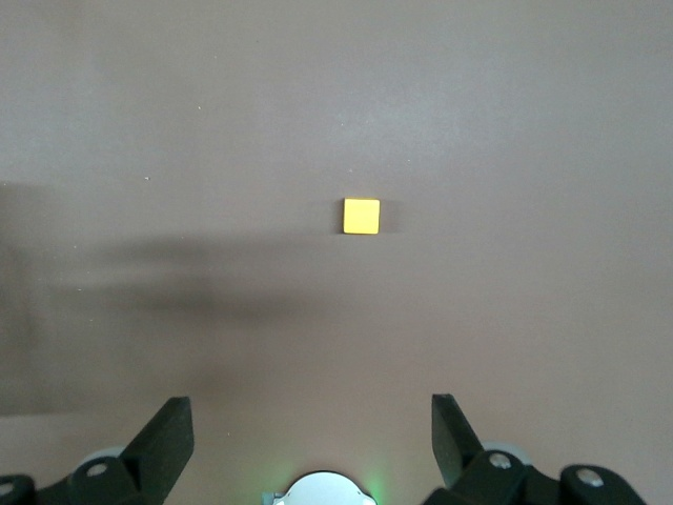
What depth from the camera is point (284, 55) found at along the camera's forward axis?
0.594 m

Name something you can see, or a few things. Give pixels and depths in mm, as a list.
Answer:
- block (361, 215): 608 mm

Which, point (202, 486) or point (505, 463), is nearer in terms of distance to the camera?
point (505, 463)

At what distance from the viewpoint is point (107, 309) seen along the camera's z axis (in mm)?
670

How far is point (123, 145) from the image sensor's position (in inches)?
24.35

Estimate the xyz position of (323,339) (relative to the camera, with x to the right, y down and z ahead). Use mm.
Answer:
(-26, 143, 682)

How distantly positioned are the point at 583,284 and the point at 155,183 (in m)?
0.707

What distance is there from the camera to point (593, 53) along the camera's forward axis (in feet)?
1.949

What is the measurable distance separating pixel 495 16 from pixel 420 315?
0.464 metres

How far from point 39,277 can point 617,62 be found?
0.960 meters

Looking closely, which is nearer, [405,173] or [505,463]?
[505,463]

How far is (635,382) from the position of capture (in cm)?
70.0

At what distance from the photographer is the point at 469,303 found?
67.1 cm

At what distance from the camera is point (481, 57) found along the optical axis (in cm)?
59.5

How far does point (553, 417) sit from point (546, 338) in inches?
5.97

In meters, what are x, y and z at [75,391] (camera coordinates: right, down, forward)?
(-0.458, 0.239, 0.699)

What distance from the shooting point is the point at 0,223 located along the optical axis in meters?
0.640

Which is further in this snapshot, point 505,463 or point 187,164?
point 187,164
